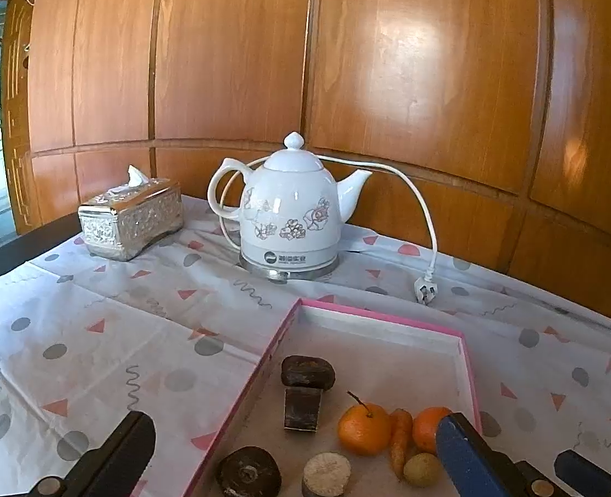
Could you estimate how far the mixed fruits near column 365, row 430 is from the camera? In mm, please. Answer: 206 millimeters
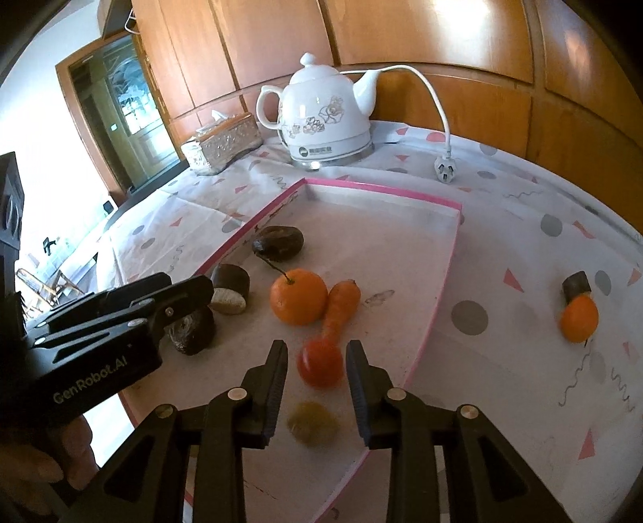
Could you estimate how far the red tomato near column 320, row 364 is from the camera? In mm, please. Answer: 133 millimeters
